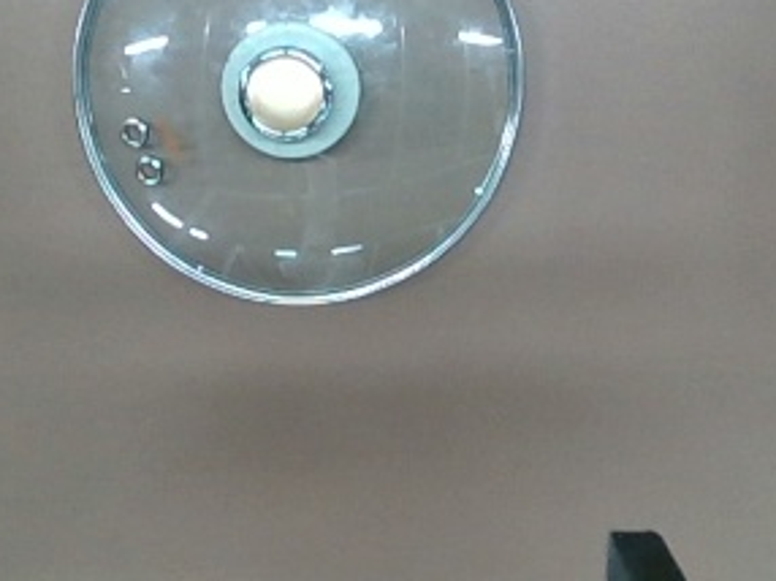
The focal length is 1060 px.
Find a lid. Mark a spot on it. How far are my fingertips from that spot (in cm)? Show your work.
Where the fingertips would meet: at (300, 556), depth ~ 16.4 cm
Lid: at (299, 39), depth ~ 53.1 cm
Forward = object depth - fingertip depth = 53.1 - 16.4 = 36.7 cm
Right of the fingertips ~ -2.3 cm
Down from the fingertips ~ -12.2 cm
Straight-line distance = sqrt(forward**2 + right**2 + down**2) = sqrt(36.7**2 + (-2.3)**2 + (-12.2)**2) = 38.7 cm
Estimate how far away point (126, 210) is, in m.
0.56
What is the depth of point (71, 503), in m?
0.60
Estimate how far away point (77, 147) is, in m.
0.57
